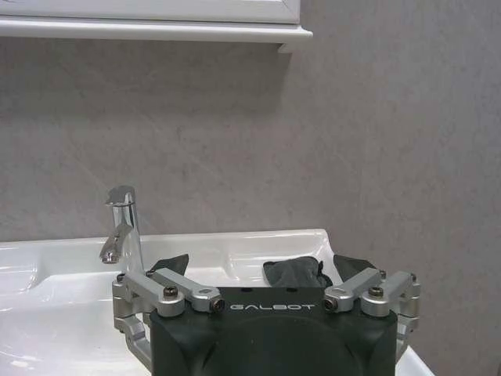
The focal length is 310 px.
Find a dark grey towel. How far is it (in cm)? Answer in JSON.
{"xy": [301, 272], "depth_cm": 55.3}
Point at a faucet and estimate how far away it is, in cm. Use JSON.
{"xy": [129, 250], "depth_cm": 56.5}
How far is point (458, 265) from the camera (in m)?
0.759
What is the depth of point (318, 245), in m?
0.655
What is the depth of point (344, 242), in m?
0.709
